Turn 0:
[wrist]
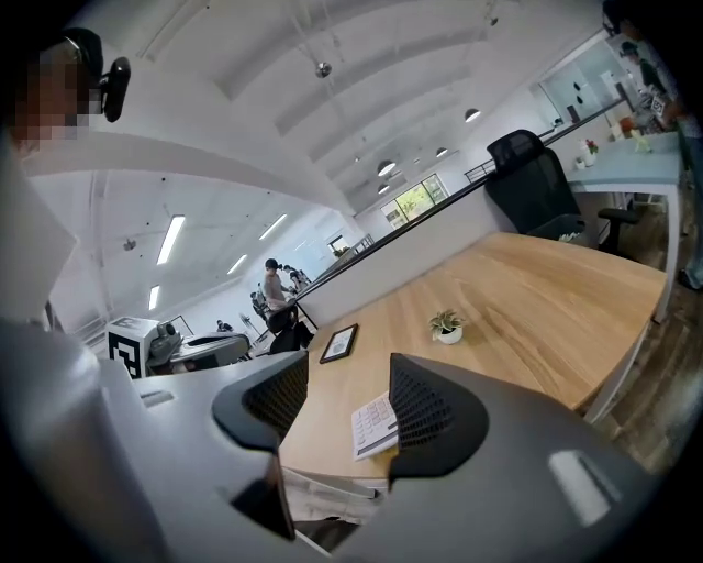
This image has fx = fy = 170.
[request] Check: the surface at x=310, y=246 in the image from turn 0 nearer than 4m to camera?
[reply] No
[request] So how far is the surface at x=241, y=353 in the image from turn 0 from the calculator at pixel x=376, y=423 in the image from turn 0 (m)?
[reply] 0.30m
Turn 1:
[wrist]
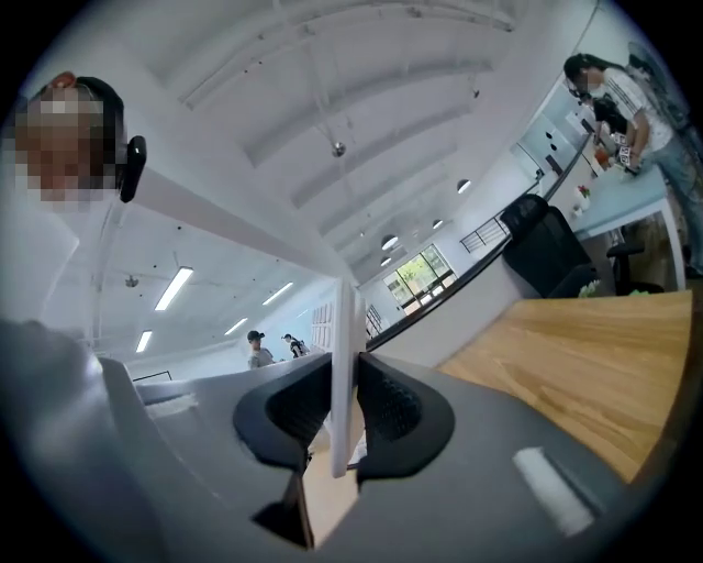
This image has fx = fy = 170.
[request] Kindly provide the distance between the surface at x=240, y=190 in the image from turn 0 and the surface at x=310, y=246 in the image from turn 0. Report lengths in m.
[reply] 2.96m
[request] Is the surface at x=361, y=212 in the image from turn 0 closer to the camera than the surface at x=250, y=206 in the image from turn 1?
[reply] No
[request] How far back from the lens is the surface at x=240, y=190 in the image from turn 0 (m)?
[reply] 3.30m
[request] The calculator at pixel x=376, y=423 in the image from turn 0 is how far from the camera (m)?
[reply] 0.28m
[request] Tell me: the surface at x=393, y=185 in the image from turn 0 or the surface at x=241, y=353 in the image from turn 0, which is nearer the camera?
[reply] The surface at x=241, y=353 in the image from turn 0
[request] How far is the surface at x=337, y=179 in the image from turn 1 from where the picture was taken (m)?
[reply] 3.30m
